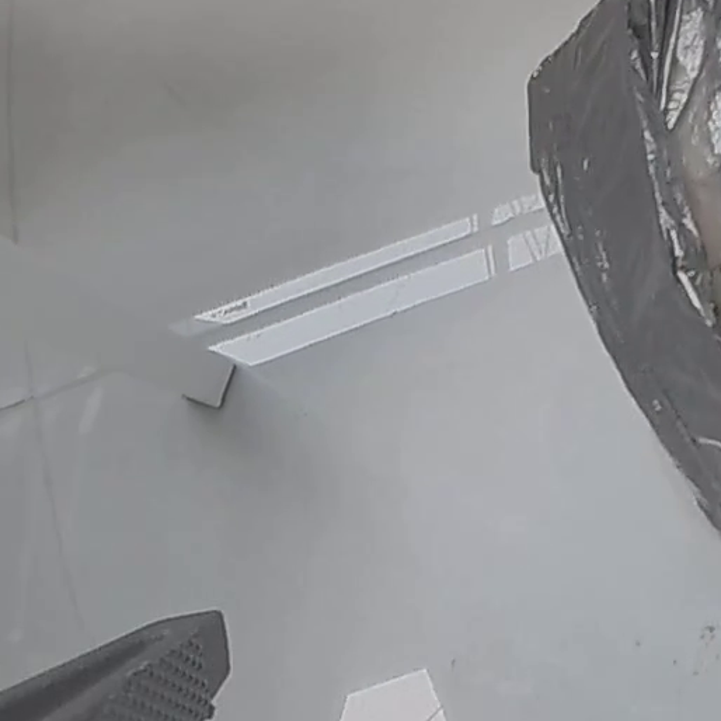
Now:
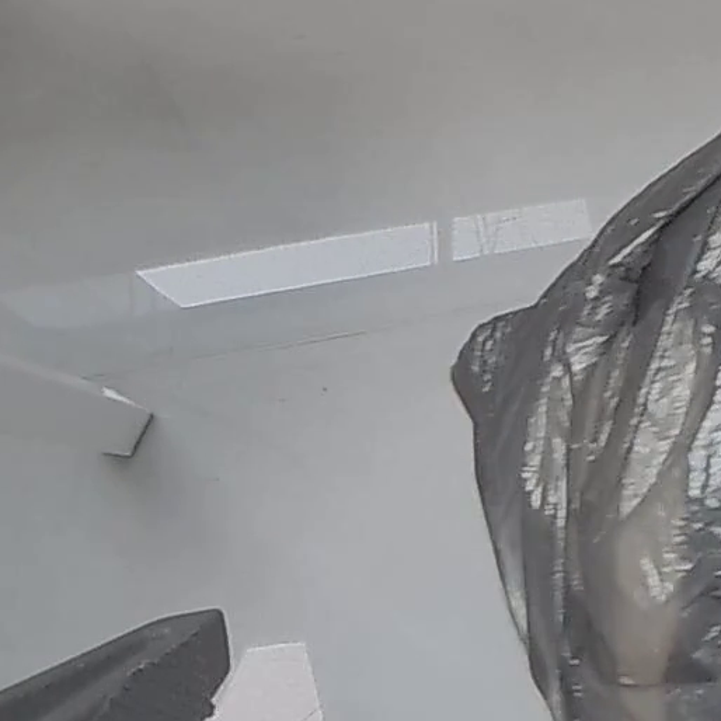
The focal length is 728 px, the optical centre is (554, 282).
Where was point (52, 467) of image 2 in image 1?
[148, 437]
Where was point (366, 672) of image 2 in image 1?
[478, 577]
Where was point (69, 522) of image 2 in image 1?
[171, 485]
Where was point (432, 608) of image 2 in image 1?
[533, 502]
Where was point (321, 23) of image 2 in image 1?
out of view
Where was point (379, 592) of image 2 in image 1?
[479, 496]
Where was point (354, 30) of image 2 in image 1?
out of view
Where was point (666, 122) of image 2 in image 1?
hidden
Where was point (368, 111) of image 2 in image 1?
[394, 64]
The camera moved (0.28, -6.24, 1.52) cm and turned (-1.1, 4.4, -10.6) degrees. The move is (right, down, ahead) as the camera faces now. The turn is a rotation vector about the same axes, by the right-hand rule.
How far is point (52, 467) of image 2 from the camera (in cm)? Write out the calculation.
In image 1: (148, 437)
Lens distortion: too large to triangulate
Estimated depth ≈ 32.1 cm
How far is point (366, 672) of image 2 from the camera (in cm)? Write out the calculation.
In image 1: (478, 577)
Lens distortion: too large to triangulate
Estimated depth ≈ 31.7 cm
